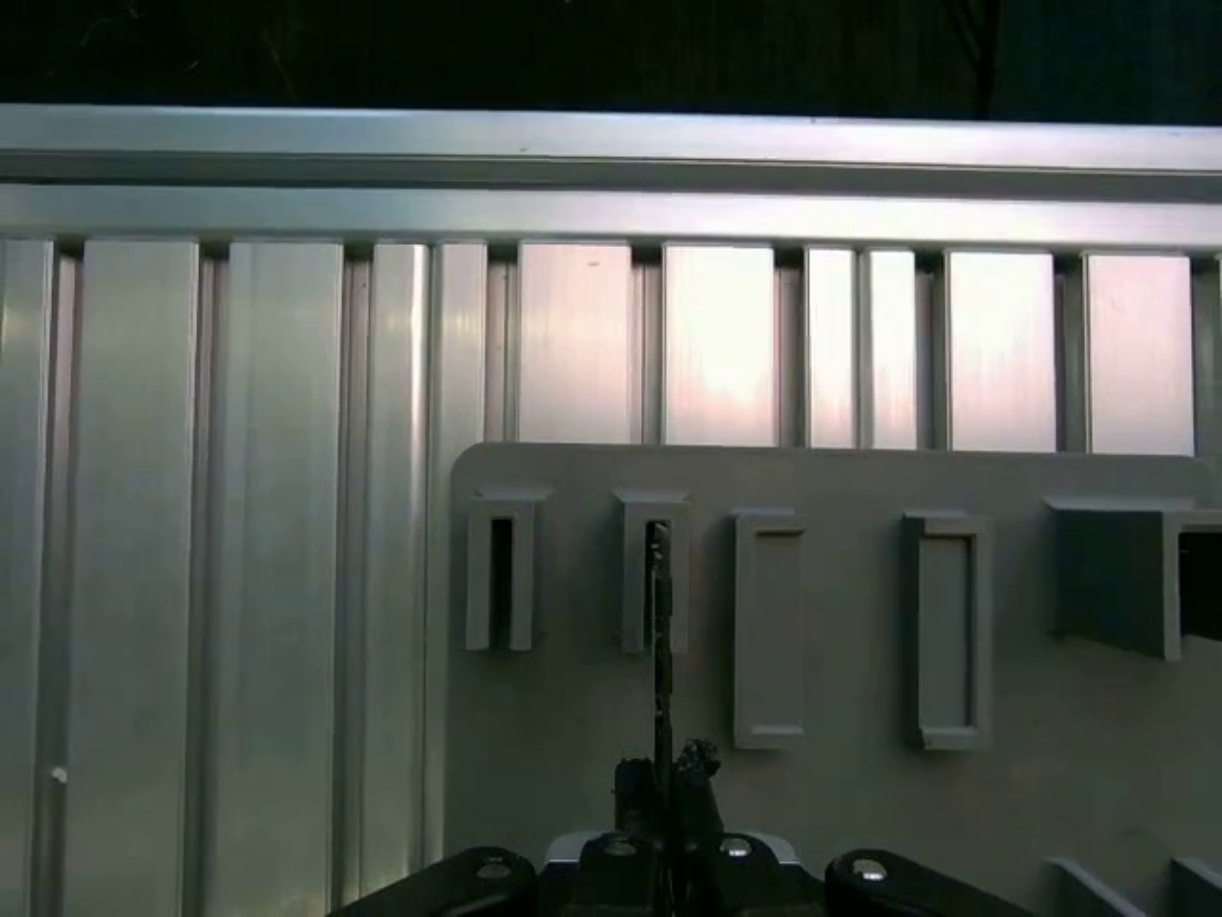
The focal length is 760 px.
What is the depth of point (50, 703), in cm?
19.9
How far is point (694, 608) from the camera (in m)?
0.197
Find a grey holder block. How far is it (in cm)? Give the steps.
Location: (948, 545)
Endpoints: (947, 512), (947, 749)
Apparent size = 749 - 512 = 237 px
Actual size: about 5.9 cm
Depth = focal length * actual size / apparent size = 760 * 5.9 / 237 = 18.9 cm
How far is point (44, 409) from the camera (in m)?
0.201
